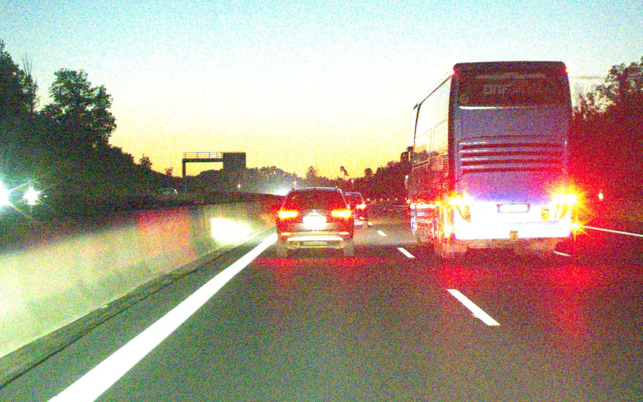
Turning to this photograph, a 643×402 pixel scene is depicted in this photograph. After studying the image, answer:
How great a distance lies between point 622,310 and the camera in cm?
1999

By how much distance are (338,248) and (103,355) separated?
20021mm

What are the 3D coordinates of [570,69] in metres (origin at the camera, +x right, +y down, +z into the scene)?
(4.79, -2.51, 31.09)

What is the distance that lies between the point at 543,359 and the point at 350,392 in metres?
2.85

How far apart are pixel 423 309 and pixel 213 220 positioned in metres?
19.8

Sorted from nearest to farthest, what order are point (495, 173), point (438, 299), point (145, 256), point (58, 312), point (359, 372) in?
1. point (359, 372)
2. point (58, 312)
3. point (438, 299)
4. point (145, 256)
5. point (495, 173)

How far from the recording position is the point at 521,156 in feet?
102

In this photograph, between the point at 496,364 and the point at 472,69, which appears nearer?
the point at 496,364

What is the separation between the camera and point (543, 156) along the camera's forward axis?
30985 mm

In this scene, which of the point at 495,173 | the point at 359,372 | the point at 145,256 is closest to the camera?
the point at 359,372

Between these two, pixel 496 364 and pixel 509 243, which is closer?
pixel 496 364

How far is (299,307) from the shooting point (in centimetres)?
2079

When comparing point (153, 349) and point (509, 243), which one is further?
point (509, 243)

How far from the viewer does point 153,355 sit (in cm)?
1478

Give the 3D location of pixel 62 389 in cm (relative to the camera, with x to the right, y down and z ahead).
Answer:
(-199, 143, 1244)

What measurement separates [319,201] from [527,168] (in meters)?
5.44

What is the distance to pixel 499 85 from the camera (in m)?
31.1

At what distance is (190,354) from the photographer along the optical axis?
14.9 m

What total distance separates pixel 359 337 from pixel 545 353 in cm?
237

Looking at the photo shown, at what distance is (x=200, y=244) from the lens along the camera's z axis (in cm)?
3554

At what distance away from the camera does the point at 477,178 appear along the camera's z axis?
30974mm

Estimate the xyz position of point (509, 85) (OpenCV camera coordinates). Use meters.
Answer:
(3.61, -2.21, 31.06)

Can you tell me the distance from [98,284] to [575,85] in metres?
13.2
